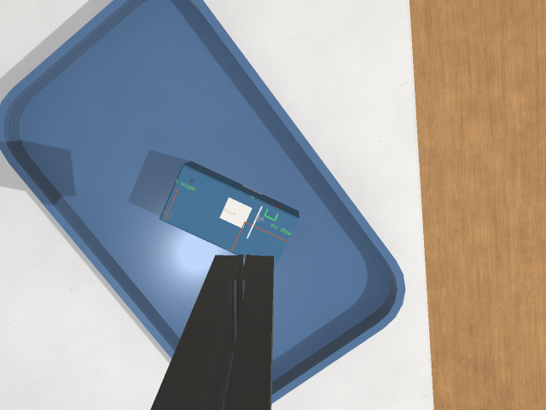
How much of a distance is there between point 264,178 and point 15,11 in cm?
15.8

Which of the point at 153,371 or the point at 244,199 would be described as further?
the point at 153,371

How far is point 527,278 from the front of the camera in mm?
1095

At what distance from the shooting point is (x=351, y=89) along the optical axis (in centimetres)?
23.4

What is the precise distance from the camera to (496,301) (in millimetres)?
1107

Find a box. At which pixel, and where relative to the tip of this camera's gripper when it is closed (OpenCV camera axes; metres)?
(229,213), offset (-0.013, -0.022, 0.078)

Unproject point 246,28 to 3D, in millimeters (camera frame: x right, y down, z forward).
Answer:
(-14, -92, 231)

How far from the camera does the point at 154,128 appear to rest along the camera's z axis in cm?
23.8

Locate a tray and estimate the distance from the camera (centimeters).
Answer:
[130,154], 24.1 centimeters

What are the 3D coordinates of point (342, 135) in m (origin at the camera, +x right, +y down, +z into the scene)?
(0.037, -0.037, 0.238)

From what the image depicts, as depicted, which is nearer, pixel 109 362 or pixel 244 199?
pixel 244 199

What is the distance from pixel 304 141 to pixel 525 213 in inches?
40.73

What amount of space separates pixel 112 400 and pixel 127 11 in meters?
0.22

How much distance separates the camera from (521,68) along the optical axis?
101.8 centimetres

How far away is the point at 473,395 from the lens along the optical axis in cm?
115.0

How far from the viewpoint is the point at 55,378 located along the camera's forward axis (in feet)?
0.88

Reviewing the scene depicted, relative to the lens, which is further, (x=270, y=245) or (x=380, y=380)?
(x=380, y=380)

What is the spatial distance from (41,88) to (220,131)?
0.10 metres

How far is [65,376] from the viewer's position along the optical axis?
267 mm
